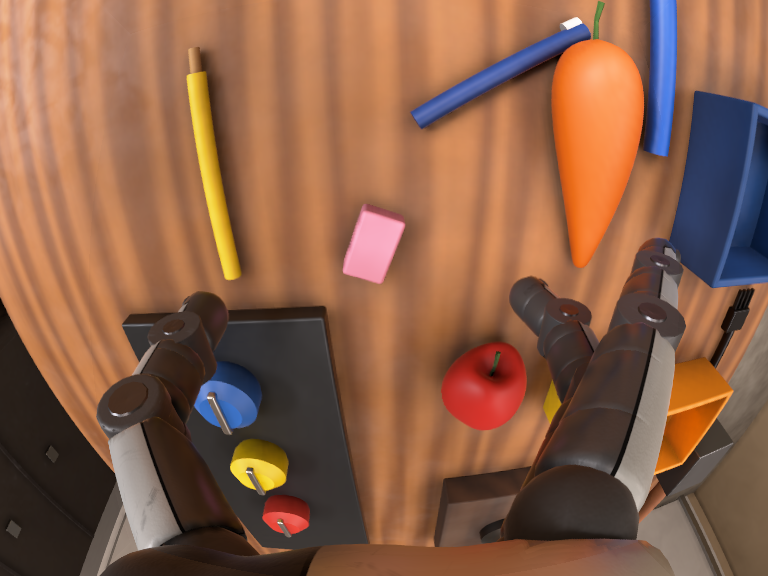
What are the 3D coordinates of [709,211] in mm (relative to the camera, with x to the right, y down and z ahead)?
(189, -45, 158)

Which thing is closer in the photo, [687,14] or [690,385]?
[687,14]

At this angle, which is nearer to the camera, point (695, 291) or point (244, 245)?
point (244, 245)

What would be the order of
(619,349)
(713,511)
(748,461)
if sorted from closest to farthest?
(619,349), (748,461), (713,511)

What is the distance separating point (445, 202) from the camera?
187mm

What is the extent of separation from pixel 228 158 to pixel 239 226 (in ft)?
0.12

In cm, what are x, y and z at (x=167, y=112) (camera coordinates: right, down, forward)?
(-11.0, -8.9, 15.5)

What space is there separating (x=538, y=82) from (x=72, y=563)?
5.495ft

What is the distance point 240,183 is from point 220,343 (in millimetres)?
97

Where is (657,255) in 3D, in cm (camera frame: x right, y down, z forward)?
(8.2, -1.0, 9.2)

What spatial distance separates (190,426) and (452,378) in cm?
20.3

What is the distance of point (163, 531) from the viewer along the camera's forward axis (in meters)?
0.05

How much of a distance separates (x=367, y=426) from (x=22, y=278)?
30.2cm

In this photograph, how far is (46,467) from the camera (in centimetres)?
77.5

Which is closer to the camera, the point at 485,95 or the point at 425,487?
the point at 485,95

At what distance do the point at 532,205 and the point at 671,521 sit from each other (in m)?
4.03

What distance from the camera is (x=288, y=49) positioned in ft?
0.48

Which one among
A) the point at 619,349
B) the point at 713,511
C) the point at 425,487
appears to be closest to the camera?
the point at 619,349

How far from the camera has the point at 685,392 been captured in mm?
230

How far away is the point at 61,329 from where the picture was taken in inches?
8.72

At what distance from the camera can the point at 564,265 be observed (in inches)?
8.18

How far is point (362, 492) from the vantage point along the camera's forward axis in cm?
32.7

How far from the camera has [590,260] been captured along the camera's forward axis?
20.6 cm
